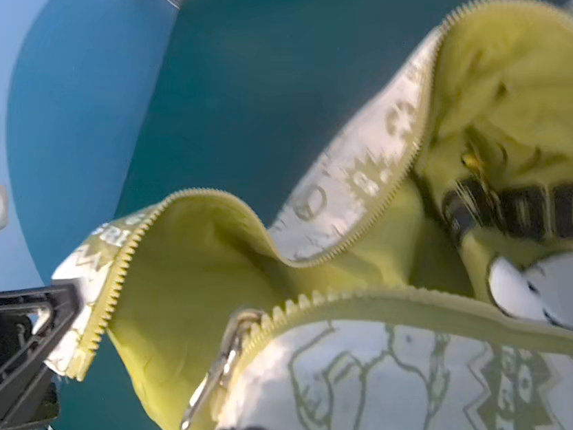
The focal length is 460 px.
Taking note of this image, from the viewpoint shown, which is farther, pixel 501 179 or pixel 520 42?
pixel 501 179

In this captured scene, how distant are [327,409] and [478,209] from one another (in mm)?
267

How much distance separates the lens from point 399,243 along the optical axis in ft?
1.107

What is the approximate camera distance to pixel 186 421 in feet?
0.678

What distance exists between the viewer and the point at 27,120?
649mm

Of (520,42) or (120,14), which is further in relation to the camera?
(120,14)

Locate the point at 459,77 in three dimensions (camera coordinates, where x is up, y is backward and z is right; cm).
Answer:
(8.8, -32.8, 11.4)

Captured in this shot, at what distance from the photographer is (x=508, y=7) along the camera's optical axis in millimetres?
287

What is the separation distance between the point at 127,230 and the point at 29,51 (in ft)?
1.866

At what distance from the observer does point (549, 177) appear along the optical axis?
0.350 m

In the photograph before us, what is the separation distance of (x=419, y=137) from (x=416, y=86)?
0.110 feet

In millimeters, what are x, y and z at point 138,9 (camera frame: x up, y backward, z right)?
(338, -767, -262)

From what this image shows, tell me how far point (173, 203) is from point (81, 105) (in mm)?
579

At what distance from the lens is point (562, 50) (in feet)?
0.935

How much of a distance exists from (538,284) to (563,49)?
0.456 ft

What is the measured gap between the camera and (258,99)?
574 millimetres

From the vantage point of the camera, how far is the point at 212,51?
0.668 meters

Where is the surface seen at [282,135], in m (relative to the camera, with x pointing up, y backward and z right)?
(0.086, -0.529, -0.008)

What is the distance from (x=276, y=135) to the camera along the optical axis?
1.763 ft

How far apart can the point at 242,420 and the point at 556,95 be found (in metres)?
0.303

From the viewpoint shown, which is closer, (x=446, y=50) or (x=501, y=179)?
(x=446, y=50)

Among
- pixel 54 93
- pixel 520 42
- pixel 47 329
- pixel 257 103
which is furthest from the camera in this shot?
pixel 54 93

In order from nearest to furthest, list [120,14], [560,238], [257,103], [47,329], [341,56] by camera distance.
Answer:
[47,329] → [560,238] → [341,56] → [257,103] → [120,14]
